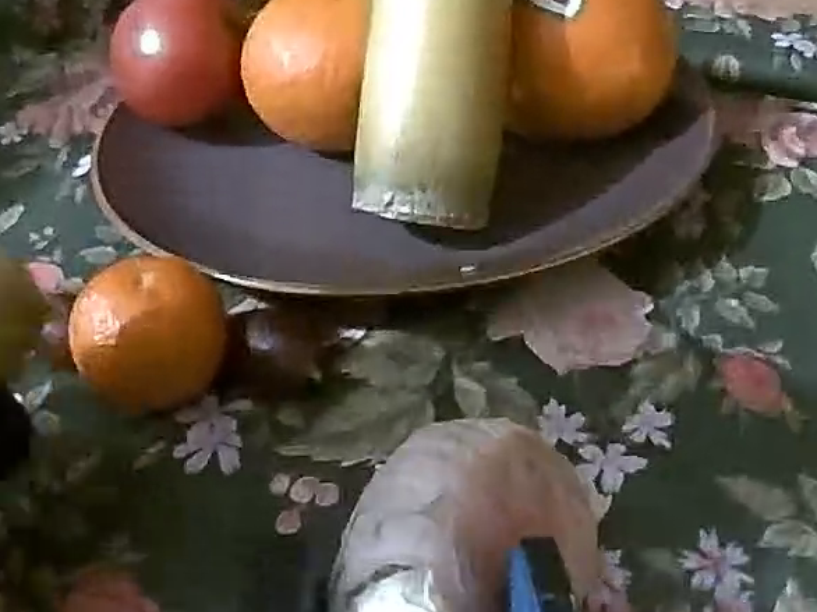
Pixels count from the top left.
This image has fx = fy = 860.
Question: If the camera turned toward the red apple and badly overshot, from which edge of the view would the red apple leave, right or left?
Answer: Right

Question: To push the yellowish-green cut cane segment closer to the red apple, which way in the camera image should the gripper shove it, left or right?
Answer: Left

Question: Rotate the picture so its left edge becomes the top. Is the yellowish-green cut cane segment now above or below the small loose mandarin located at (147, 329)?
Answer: Below

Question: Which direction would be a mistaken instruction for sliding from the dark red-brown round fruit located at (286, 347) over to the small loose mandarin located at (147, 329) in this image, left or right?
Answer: Right

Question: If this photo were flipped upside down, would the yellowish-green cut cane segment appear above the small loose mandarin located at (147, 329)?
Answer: No

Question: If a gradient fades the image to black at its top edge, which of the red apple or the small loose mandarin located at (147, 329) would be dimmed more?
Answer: The red apple

